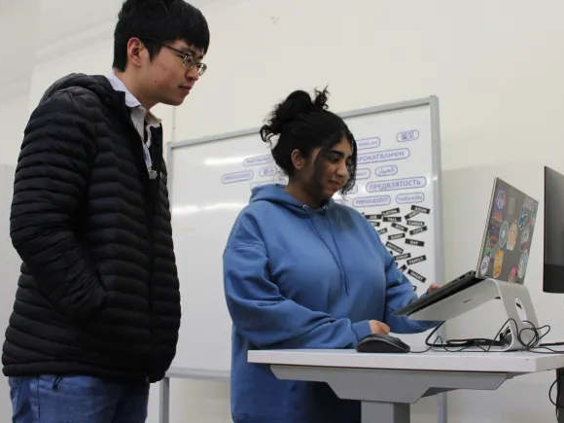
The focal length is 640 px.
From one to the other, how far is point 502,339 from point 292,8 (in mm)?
2119

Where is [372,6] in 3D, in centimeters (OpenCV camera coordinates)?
(39, -89, 276)

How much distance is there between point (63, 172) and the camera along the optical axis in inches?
42.6

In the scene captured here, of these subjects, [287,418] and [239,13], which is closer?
[287,418]

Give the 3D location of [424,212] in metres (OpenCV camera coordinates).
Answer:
(0.51, 0.00, 2.30)

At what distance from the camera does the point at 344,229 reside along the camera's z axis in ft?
5.19

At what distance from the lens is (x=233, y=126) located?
3093 millimetres

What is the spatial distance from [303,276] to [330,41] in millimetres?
1746

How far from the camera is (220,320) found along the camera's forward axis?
8.98 ft

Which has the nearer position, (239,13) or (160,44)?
(160,44)

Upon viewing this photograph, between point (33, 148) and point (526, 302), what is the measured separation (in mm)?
1004

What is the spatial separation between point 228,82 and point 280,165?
1.66 m

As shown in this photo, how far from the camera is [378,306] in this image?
1.53 meters

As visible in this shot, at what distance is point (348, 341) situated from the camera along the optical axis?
1.26 m

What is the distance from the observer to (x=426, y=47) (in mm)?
2579

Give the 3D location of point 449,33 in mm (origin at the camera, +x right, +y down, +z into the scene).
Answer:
(668, -709, 2534)

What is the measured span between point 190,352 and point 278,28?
1.54m

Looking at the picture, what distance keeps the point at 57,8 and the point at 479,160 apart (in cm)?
254

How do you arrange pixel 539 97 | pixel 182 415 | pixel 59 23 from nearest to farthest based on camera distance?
pixel 539 97 < pixel 182 415 < pixel 59 23

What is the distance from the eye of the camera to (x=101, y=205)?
3.69 ft

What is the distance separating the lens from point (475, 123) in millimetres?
2426

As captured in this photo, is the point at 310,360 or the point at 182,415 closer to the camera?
the point at 310,360

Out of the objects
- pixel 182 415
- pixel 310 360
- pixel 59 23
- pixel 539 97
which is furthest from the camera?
pixel 59 23
